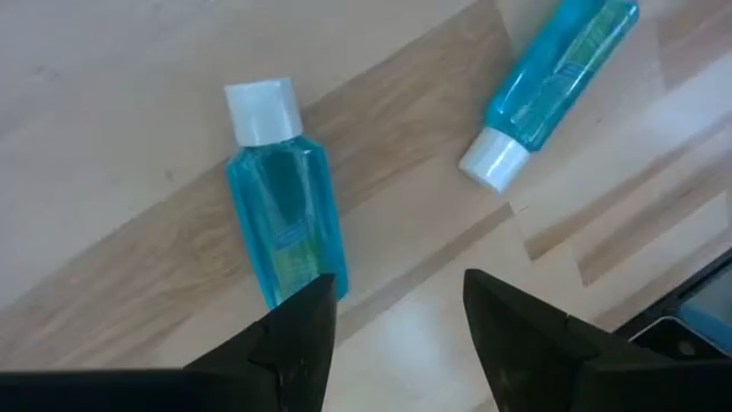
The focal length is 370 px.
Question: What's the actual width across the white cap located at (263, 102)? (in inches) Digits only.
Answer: 0.9

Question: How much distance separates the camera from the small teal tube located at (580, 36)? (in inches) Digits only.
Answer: 5.7

